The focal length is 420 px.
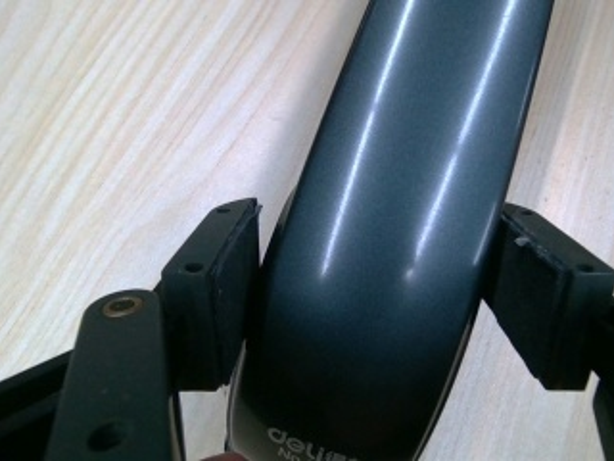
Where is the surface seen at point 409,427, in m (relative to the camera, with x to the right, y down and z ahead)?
(0.021, 0.040, 0.082)

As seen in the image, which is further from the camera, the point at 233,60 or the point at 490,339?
the point at 233,60

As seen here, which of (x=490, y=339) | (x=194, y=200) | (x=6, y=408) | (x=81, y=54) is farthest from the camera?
(x=81, y=54)

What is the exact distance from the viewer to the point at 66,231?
155 millimetres

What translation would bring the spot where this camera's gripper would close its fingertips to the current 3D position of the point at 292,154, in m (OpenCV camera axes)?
(-0.025, -0.036, 0.048)

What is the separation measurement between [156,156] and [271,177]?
4.5 cm

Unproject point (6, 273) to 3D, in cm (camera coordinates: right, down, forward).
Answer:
(-10.2, 1.5, 15.1)

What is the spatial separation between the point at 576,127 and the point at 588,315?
0.121 m

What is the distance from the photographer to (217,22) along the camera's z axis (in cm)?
18.3

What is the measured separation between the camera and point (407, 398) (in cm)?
8.1

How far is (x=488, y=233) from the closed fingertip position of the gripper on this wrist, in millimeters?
35

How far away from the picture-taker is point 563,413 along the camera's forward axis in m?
0.125

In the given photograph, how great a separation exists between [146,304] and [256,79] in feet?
0.407

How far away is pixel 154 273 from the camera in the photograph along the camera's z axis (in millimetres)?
148

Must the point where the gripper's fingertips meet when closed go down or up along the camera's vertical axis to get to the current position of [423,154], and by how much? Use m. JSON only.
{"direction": "up", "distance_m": 0.023}

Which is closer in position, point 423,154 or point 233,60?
point 423,154

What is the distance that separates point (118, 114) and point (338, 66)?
90mm

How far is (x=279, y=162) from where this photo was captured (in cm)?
15.9

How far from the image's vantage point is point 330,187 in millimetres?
86

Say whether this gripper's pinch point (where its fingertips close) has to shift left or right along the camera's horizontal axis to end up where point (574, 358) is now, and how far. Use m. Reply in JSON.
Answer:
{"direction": "right", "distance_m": 0.030}

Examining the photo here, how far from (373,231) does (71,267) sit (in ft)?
0.381

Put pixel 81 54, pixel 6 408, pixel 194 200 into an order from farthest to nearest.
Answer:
pixel 81 54 > pixel 194 200 > pixel 6 408

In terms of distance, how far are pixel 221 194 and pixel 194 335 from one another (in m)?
0.087

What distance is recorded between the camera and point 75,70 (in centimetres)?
17.7

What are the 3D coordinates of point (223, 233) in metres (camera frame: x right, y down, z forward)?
(-0.017, 0.001, 0.087)

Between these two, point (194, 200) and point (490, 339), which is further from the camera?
point (194, 200)

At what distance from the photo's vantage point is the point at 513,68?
0.084 metres
